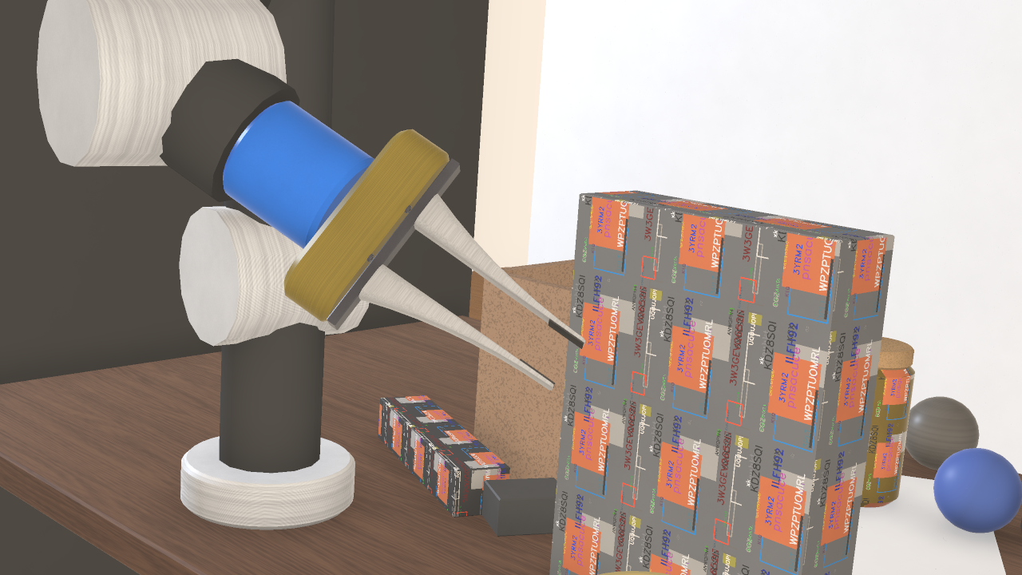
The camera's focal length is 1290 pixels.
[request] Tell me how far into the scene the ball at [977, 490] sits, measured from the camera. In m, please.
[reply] 0.995
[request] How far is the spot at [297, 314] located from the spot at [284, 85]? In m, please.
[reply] 0.245
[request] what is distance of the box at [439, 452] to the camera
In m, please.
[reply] 1.015
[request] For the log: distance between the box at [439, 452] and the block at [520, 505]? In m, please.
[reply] 0.095
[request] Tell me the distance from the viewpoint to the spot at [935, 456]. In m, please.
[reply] 1.153
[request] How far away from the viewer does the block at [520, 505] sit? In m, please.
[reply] 0.951
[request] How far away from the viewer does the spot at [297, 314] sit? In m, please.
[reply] 0.927
